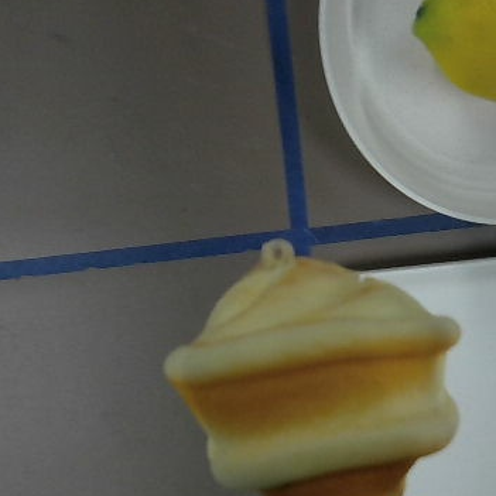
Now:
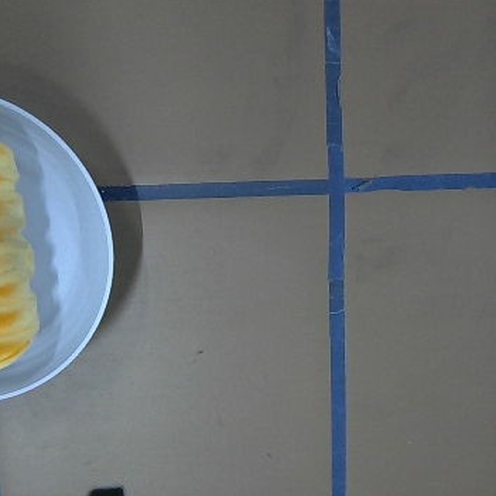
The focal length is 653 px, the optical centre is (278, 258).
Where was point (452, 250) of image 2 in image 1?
[20, 348]
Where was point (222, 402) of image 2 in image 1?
out of view
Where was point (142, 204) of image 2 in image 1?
out of view
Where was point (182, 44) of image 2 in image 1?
out of view
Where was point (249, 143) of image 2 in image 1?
out of view
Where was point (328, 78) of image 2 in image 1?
out of view
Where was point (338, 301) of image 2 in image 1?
out of view
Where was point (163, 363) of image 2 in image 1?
out of view
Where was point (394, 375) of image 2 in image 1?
out of view
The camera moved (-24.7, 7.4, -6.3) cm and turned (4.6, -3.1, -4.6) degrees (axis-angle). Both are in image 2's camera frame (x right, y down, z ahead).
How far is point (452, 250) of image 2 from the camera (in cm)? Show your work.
Same point in image 1: (20, 348)
Lens distortion: small
Corrected for the turn = (20, 348) rotated by (-4.6, 3.1, 4.6) degrees = (49, 380)
Parallax in x = 49 - 452 = -403 px
Pixels from centre = 49 - 278 = -229 px
Depth = (focal length × move right - pixels from centre × move ahead) / parallax = (653 × (-24.7) - (-229) × (-6.3)) / (-403) = (-16129.1 - 1442.7) / (-403) = -17571.8 / (-403) = 43.6 cm
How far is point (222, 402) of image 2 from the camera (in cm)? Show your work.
Same point in image 1: out of view, so can't triangulate
Depth by eye ≈ 45.5 cm
